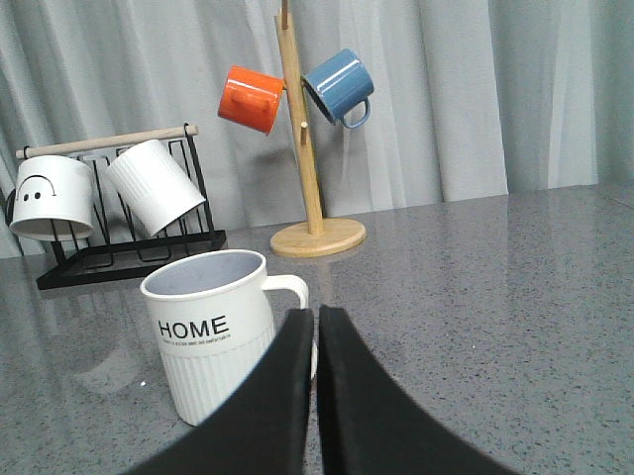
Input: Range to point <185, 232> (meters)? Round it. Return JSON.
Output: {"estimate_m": 0.75}
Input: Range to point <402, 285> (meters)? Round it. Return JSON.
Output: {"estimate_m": 0.49}
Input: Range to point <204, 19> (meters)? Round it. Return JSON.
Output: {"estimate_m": 0.73}
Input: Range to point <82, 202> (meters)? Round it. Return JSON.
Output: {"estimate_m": 0.63}
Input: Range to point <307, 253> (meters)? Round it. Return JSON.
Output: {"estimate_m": 0.62}
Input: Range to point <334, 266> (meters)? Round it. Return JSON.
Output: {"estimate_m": 0.57}
